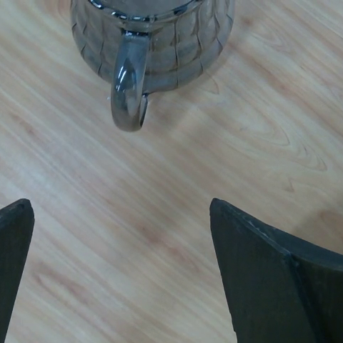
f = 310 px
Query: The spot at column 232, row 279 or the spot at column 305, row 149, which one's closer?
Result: the spot at column 232, row 279
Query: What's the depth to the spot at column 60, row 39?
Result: 8.7 in
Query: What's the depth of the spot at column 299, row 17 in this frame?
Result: 9.2 in
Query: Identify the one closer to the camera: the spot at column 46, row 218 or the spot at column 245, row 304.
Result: the spot at column 245, row 304
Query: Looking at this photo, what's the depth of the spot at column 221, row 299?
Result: 9.5 in
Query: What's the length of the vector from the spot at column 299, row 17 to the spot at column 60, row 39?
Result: 6.9 in
